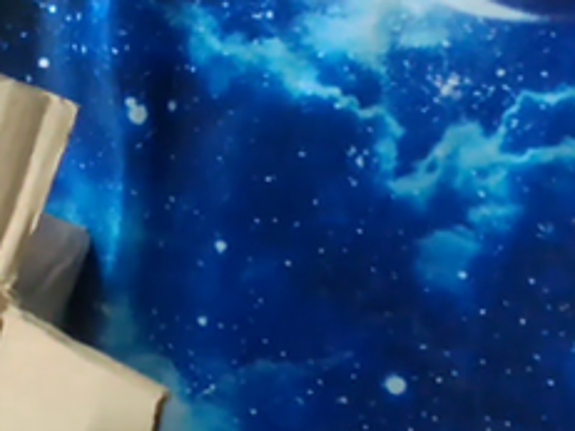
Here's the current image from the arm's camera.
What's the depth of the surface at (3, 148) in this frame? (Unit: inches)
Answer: 10.6 inches
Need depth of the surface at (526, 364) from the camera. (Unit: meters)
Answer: 0.439 meters
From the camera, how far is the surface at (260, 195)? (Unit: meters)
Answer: 0.427 meters
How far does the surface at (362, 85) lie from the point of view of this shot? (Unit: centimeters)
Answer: 42.5 centimeters
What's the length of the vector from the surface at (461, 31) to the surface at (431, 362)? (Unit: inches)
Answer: 4.9 inches
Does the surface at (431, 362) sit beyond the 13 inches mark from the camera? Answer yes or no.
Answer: yes
